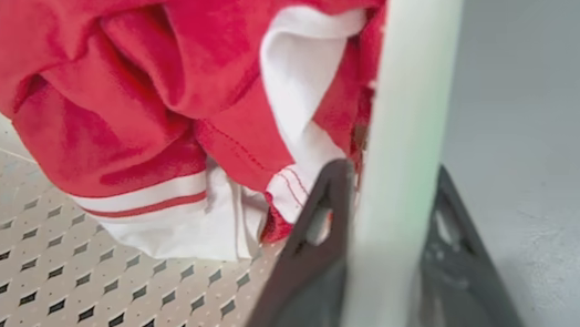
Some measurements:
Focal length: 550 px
I'd like the distance from the camera to the surface at (17, 112). Answer: roughly 20.6 cm
Is distance camera to the surface at (256, 172) smaller than 8 cm? Answer: no
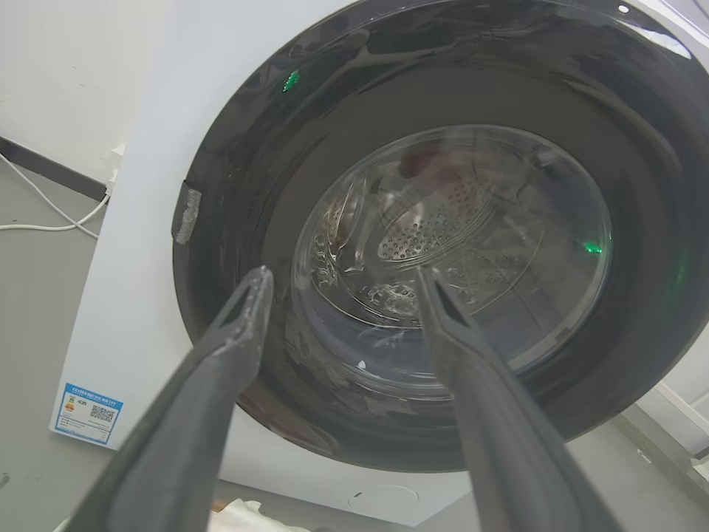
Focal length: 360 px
I'd like the distance from the camera to the surface at (322, 207). Answer: roughly 32.0 cm
Is distance camera to the surface at (313, 397) smaller than 20 cm? Answer: no
